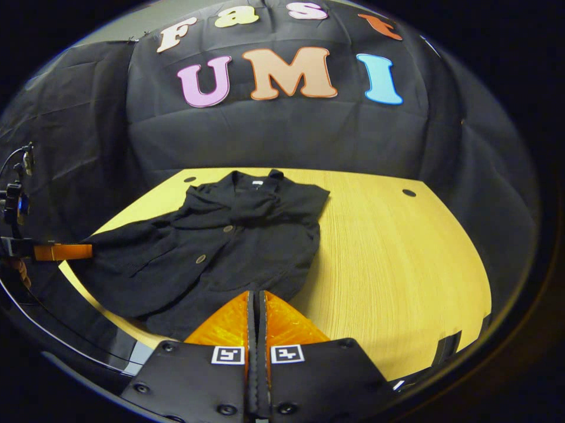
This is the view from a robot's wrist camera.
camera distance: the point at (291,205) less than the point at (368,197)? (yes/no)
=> yes
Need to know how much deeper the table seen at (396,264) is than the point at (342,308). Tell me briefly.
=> Looks like 0.078 meters.
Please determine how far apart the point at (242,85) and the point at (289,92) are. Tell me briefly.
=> Around 0.201 meters, point to point.
